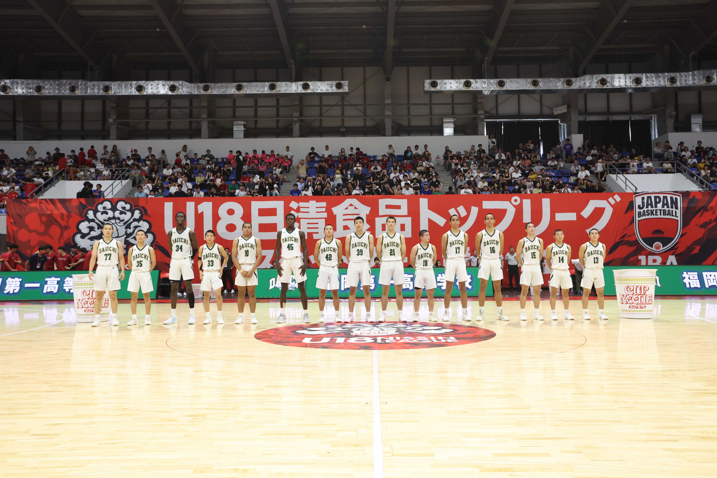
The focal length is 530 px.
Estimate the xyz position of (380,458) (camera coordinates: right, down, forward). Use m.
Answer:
(0.14, 1.43, 3.46)

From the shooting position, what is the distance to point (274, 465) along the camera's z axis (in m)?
3.36

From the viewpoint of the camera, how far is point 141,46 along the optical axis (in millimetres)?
27141

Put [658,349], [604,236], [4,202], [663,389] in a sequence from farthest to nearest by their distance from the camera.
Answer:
1. [4,202]
2. [604,236]
3. [658,349]
4. [663,389]

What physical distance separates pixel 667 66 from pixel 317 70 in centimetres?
1828

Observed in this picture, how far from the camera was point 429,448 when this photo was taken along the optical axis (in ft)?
11.9

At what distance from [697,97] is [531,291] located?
1840 centimetres

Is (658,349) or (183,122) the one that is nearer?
(658,349)

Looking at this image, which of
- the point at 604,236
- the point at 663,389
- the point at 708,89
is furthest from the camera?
the point at 708,89

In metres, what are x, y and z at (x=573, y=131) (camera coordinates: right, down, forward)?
(11.18, -5.56, 27.56)

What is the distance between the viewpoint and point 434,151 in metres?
26.6

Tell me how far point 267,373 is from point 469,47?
25.1 metres

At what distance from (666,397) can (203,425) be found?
13.4 feet

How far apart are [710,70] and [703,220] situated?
1101cm

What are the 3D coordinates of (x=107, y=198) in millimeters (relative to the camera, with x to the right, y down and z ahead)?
(-8728, -1416, 18438)

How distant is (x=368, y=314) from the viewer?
10625 millimetres

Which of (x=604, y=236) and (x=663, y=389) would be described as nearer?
(x=663, y=389)

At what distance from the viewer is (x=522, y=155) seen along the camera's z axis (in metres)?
25.2

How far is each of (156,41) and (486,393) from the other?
88.0ft

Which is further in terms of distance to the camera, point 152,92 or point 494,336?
point 152,92

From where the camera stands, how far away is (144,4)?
22125 mm

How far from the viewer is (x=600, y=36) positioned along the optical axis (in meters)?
23.4

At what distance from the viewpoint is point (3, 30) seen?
81.6 feet
